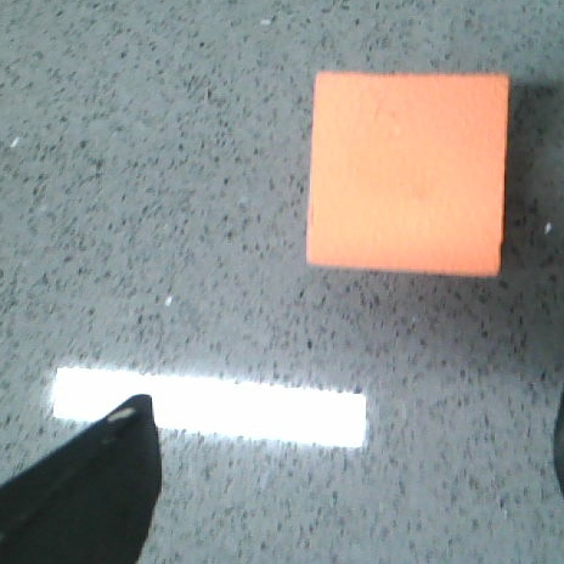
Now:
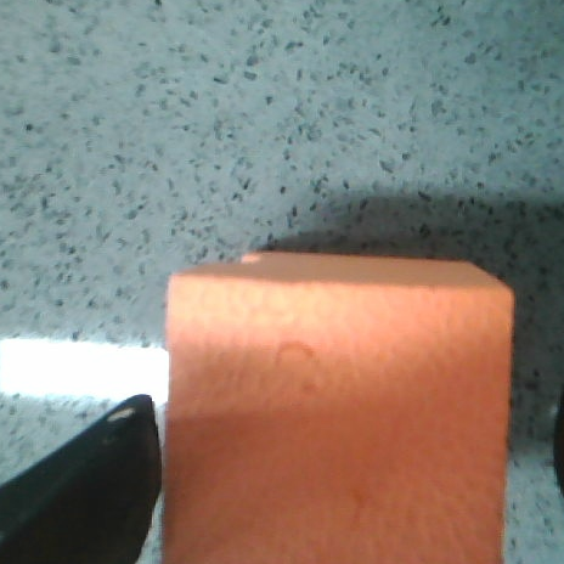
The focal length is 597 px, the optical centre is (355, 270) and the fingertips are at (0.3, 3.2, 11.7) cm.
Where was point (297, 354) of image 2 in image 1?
[386, 115]
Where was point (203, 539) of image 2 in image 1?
[331, 220]
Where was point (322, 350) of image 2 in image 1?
[400, 113]
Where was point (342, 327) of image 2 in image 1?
[411, 99]
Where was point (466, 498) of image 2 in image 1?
[481, 194]
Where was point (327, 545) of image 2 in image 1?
[402, 223]
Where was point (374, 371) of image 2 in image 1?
[429, 124]
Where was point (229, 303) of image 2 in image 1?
[348, 87]
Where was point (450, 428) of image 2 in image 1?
[471, 154]
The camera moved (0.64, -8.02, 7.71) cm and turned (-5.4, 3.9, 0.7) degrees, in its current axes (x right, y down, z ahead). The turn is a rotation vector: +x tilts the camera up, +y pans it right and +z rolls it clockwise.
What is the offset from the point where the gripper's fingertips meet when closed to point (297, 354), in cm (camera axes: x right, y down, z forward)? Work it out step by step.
Match in image 1: (386, 115)
Lens distortion: small
Without the rotation = (386, 115) rotated by (5.4, -3.9, -0.7) degrees = (343, 53)
Parallax in y = 53 - 354 = -301 px
Pixels from centre = 53 - 270 = -217 px
Depth = (focal length * move down - pixels from centre * move ahead) / parallax = (597 * (-8.02) - (-217) * 7.71) / (-301) = (-4787.94 - (-1673.07)) / (-301) = -3114.87 / (-301) = 10.3 cm
Right of the camera = (x - centre x) * depth / focal length = (297 - 355) * 10.3 / 597 = -1.0 cm
Down from the camera = (y - centre y) * depth / focal length = (354 - 270) * 10.3 / 597 = 1.4 cm
Offset = (right, down, depth) - fingertips = (-1.0, 1.4, 10.3) - (0.3, 3.2, 11.7) = (-1.3, -1.8, -1.4) cm
Between the fingers? no
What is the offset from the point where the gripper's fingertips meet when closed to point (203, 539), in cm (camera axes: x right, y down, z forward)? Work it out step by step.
Match in image 1: (331, 220)
Lens distortion: small
Without the rotation = (331, 220) rotated by (5.4, -3.9, -0.7) degrees = (289, 163)
Parallax in y = 163 - 539 = -376 px
Pixels from centre = 163 - 270 = -107 px
Depth = (focal length * move down - pixels from centre * move ahead) / parallax = (597 * (-8.02) - (-107) * 7.71) / (-376) = (-4787.94 - (-824.97)) / (-376) = -3962.97 / (-376) = 10.5 cm
Right of the camera = (x - centre x) * depth / focal length = (203 - 355) * 10.5 / 597 = -2.7 cm
Down from the camera = (y - centre y) * depth / focal length = (539 - 270) * 10.5 / 597 = 4.7 cm
Offset = (right, down, depth) - fingertips = (-2.7, 4.7, 10.5) - (0.3, 3.2, 11.7) = (-3.0, 1.5, -1.2) cm
Between the fingers? maybe
